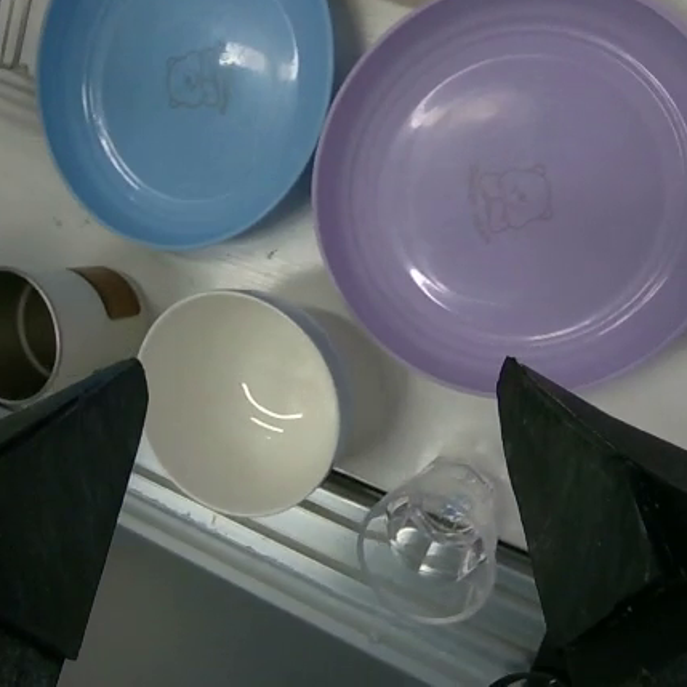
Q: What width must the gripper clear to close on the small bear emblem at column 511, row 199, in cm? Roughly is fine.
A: approximately 4 centimeters
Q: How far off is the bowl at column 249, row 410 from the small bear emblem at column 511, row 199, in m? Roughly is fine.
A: approximately 0.20 meters
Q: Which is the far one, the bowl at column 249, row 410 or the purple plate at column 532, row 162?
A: the bowl
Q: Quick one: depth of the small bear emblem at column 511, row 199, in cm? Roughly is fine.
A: approximately 32 centimeters
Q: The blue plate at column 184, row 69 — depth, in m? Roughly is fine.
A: approximately 0.38 meters
